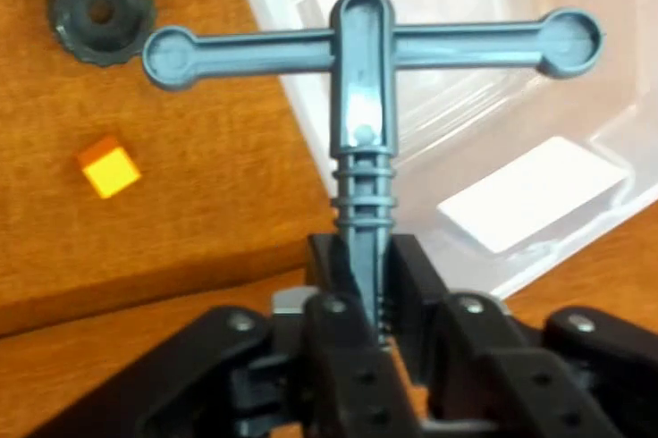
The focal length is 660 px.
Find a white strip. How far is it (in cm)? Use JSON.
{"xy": [557, 176], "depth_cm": 47.6}
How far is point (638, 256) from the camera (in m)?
0.544
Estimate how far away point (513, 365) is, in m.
0.101
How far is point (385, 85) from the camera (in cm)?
15.1
